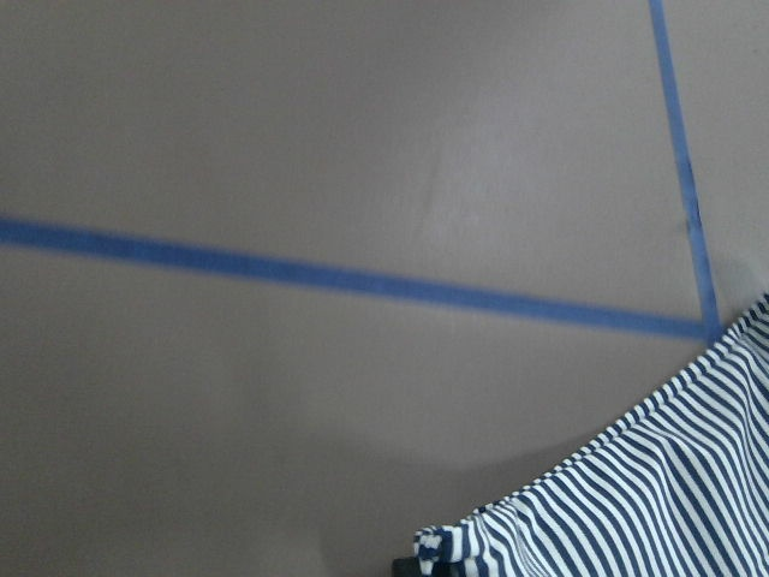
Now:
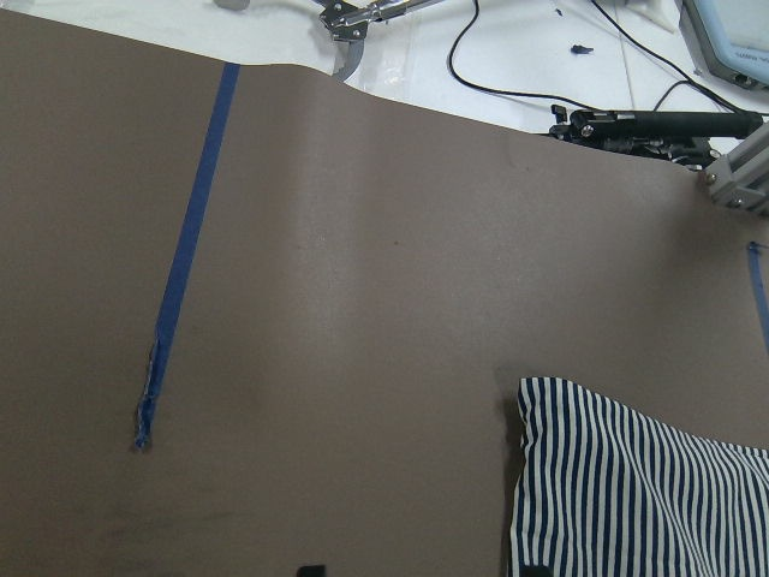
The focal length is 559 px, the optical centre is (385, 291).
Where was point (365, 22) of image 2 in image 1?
out of view
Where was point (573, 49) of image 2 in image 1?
out of view
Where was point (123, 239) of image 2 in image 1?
out of view
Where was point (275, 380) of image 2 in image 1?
out of view
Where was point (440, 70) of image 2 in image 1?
out of view
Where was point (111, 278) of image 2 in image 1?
out of view
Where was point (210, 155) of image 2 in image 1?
out of view
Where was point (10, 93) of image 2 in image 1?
out of view
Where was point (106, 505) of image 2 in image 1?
out of view
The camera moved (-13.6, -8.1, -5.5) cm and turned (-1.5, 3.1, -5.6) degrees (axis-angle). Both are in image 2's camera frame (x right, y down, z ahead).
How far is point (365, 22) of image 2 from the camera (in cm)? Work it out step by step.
Same point in image 1: out of view, so can't triangulate
Estimated depth ~ 53.9 cm
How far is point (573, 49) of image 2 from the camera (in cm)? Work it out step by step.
Same point in image 1: out of view, so can't triangulate
Estimated depth ~ 64.5 cm
